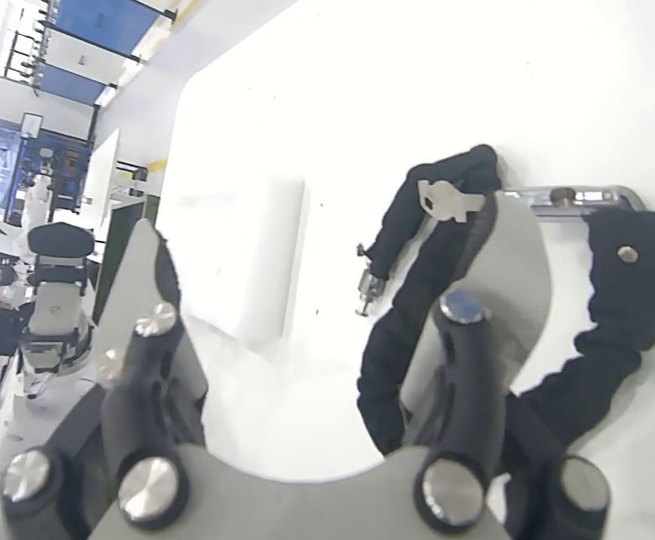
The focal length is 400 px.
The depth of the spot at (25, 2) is 4.133m.
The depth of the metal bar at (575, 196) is 0.193m.
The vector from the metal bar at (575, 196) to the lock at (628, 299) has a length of 0.051m.
